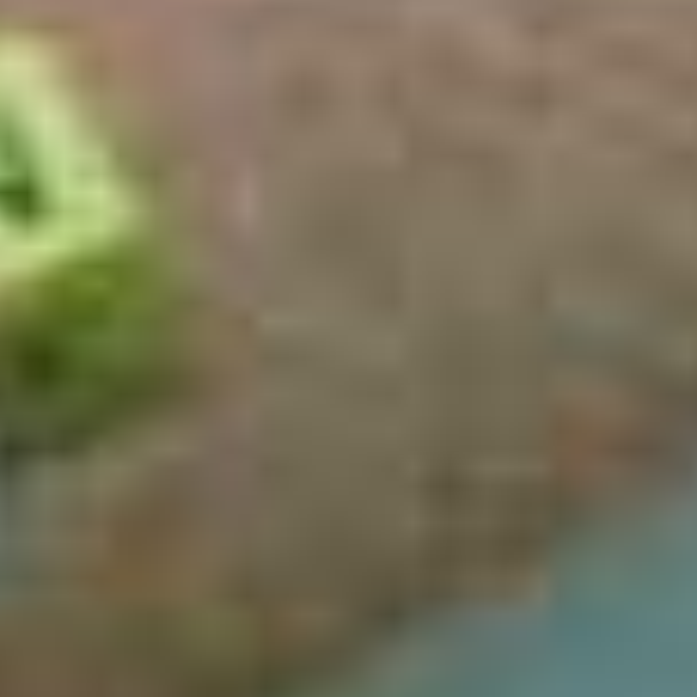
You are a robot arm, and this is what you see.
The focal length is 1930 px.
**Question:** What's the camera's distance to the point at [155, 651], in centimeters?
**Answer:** It's 25.5 centimeters away.

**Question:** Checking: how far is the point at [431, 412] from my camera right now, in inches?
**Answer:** Somewhere near 10.5 inches.

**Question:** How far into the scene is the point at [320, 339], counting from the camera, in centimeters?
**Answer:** Approximately 27.4 centimeters.

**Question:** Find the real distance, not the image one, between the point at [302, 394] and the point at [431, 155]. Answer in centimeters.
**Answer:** Looks like 4.3 centimeters.

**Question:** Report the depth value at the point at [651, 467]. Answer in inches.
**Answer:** Its depth is about 10.3 inches.

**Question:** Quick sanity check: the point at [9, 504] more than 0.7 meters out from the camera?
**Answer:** no

